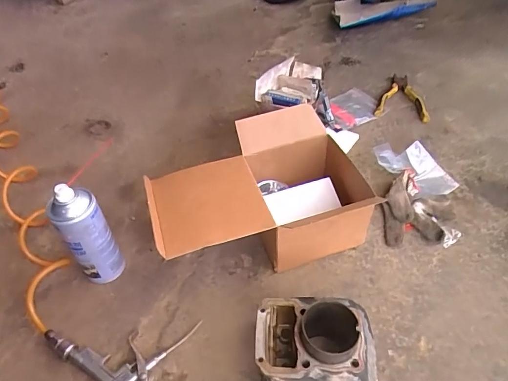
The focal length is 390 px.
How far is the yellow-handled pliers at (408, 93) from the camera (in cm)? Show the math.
Edge pixels: (373, 113), (428, 113)
Actual size across the view ~ 13.4 cm
Size in pixels = 428 - 373 = 55 px
Depth = focal length * actual size / size in pixels = 390 * 13.4 / 55 = 95.0 cm
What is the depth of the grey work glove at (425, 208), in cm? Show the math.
Edge pixels: (383, 213), (454, 213)
Actual size across the view ~ 12.4 cm
Size in pixels = 454 - 383 = 71 px
Depth = focal length * actual size / size in pixels = 390 * 12.4 / 71 = 68.1 cm
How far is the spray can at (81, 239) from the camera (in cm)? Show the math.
Edge pixels: (56, 184), (116, 278)
Actual size across the view ~ 16.5 cm
Size in pixels = sqrt((116 - 56)**2 + (278 - 184)**2) = 112 px
Depth = focal length * actual size / size in pixels = 390 * 16.5 / 112 = 57.5 cm
